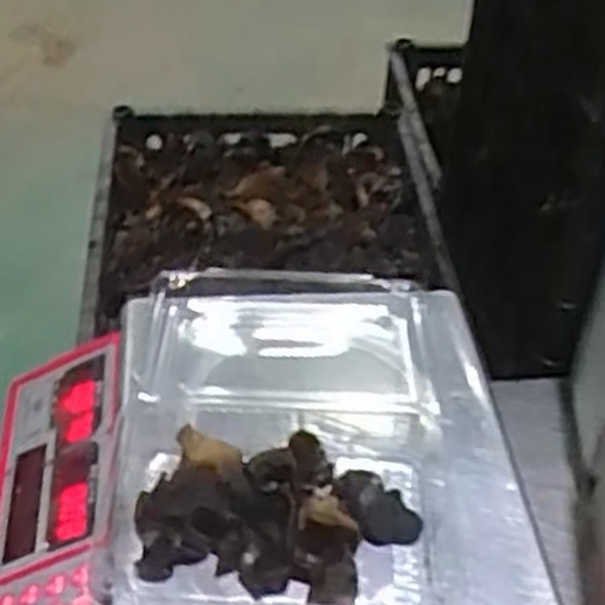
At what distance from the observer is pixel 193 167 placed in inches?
48.40

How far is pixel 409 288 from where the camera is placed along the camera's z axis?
2.070ft

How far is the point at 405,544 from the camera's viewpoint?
0.493 m

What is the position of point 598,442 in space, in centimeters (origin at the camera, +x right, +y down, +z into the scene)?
(19.4, 9.2, 63.2)

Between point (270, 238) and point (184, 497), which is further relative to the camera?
point (270, 238)

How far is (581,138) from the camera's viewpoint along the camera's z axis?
0.697m

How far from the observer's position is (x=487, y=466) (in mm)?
536

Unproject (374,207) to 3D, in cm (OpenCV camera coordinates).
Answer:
(8.3, -10.9, 112.6)

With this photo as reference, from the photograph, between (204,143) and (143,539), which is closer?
(143,539)

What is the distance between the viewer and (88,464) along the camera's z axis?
0.588 m

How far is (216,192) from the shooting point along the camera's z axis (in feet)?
3.880

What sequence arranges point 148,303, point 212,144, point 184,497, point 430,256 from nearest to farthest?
point 184,497
point 148,303
point 430,256
point 212,144

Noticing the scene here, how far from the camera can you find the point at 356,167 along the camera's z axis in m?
1.256

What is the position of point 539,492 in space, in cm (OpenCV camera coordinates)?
(16.1, 12.8, 65.3)

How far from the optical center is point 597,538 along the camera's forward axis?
605 mm

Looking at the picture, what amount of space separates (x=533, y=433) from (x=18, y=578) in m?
0.372

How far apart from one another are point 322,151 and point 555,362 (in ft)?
1.800

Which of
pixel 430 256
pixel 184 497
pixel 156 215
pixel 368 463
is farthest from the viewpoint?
pixel 156 215

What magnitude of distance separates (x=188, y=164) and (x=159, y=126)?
77mm

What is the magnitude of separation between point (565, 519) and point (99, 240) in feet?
1.978

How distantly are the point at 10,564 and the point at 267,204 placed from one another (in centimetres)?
63.0

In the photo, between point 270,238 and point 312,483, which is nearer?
point 312,483

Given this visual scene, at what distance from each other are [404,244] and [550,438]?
418 mm
